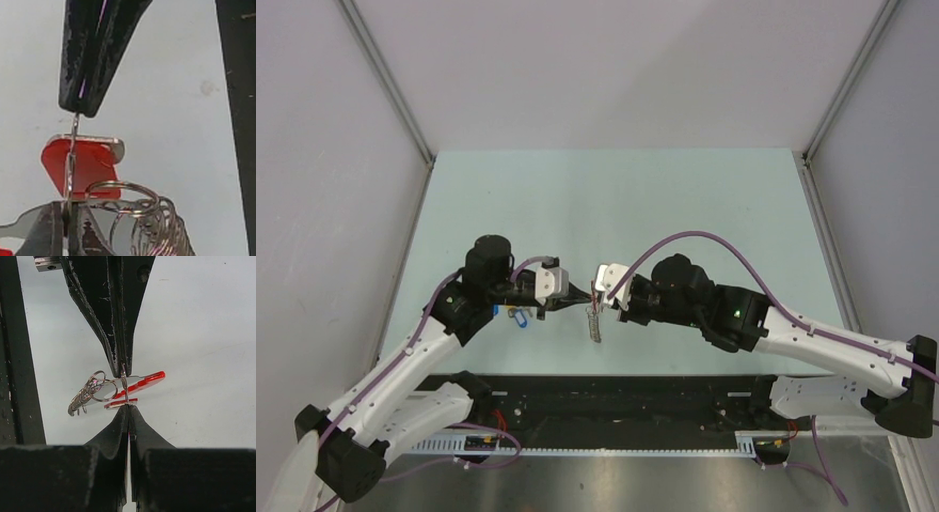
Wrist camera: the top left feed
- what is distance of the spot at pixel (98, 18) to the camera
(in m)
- 0.127 metres
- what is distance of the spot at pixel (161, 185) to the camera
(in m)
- 0.395 metres
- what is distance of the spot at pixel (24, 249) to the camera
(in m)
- 0.105 metres
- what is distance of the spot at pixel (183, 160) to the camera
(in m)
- 0.403 metres
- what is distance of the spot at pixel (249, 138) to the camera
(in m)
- 0.410 metres
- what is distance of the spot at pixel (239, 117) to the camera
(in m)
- 0.420 metres
